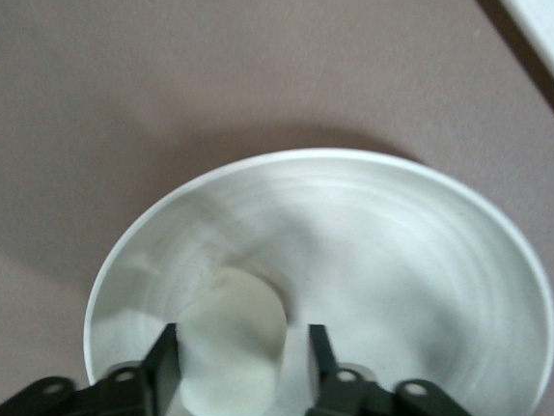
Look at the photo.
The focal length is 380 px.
nearer item, the spot at (50, 394) vs the plate located at (392, 262) - the spot at (50, 394)
depth reading for the spot at (338, 176) - 0.146 metres
depth of the pale bun located at (232, 353) - 0.136 metres
measured distance the plate located at (392, 262) to the pale bun located at (232, 353) - 0.078 metres
lens-to-spot at (31, 261) distance - 0.173 metres
